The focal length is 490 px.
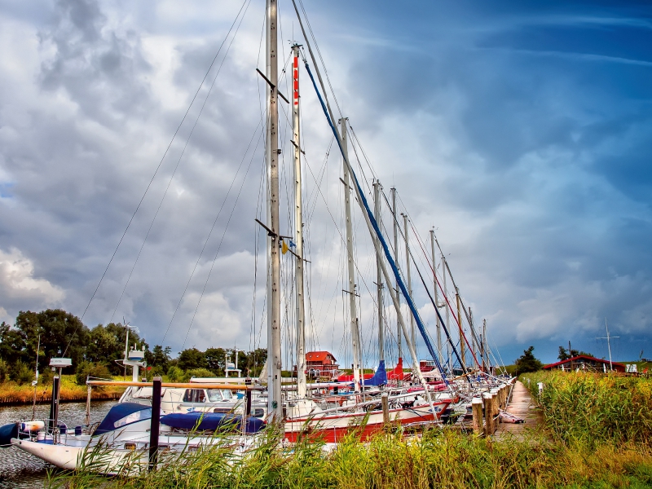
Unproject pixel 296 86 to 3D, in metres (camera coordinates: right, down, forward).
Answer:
(-1.59, -8.43, 26.25)

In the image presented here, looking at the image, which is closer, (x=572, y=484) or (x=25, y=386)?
(x=572, y=484)

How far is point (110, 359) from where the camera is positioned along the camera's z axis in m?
79.1

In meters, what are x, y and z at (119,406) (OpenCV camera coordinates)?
(-8.40, 6.58, 19.97)

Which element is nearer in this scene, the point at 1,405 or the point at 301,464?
the point at 301,464

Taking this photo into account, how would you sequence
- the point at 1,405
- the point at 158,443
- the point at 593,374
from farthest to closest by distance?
the point at 1,405, the point at 593,374, the point at 158,443

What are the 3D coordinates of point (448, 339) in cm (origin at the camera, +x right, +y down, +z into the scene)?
(664, 514, 2659)

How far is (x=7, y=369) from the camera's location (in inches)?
2213

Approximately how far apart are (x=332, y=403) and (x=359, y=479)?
17.7 m

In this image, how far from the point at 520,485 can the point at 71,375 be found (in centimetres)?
6953

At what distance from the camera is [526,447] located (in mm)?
11039

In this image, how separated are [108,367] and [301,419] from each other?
231 ft

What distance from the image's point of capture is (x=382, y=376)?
973 inches

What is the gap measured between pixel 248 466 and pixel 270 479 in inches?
19.5

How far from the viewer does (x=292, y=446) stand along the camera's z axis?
35.7ft

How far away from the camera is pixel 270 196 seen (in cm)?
1552

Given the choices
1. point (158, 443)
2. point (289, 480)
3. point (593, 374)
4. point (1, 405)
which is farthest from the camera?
point (1, 405)

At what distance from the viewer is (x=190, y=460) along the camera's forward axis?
9.67 meters

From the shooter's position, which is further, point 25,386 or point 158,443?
point 25,386

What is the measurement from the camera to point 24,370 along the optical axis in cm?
5794

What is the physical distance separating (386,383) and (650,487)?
15.3 metres

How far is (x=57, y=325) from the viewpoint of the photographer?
260 feet

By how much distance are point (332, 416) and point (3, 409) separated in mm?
39802
